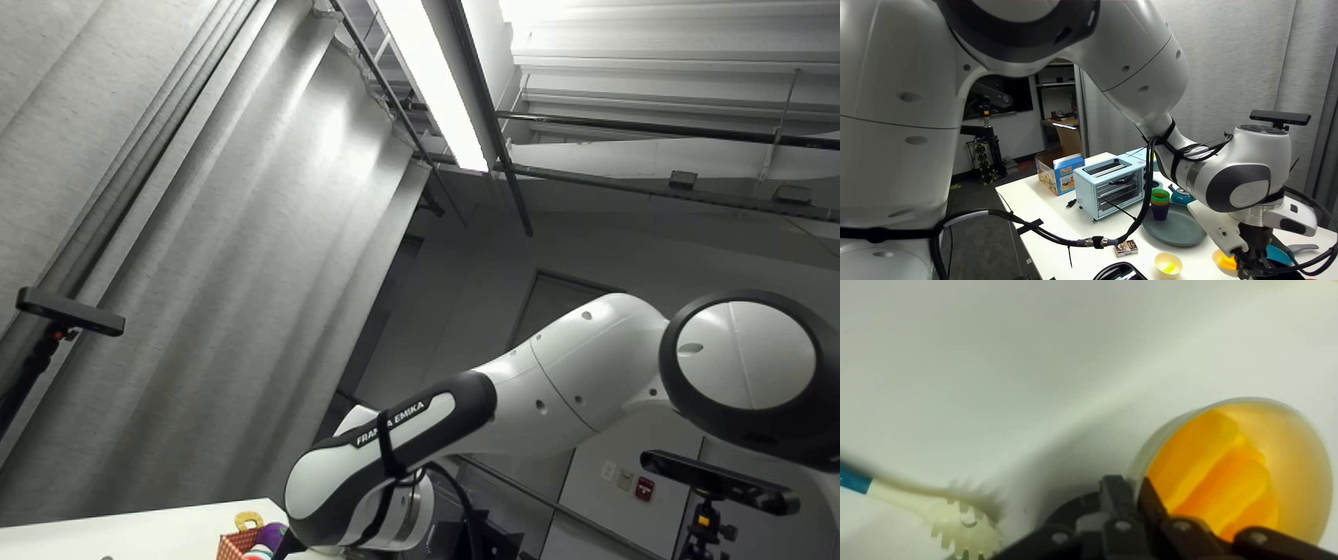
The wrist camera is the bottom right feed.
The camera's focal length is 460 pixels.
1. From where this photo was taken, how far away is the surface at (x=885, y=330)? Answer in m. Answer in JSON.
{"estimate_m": 0.261}
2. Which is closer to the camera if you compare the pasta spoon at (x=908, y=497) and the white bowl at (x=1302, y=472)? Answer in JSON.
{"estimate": "white bowl"}
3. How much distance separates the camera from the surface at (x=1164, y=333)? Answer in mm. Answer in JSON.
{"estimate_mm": 288}
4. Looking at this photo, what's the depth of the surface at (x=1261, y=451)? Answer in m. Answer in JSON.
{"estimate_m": 0.188}
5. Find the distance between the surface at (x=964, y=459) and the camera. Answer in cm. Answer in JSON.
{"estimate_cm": 29.7}
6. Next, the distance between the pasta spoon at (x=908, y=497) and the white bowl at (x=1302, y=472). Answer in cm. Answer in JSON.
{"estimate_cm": 23.1}
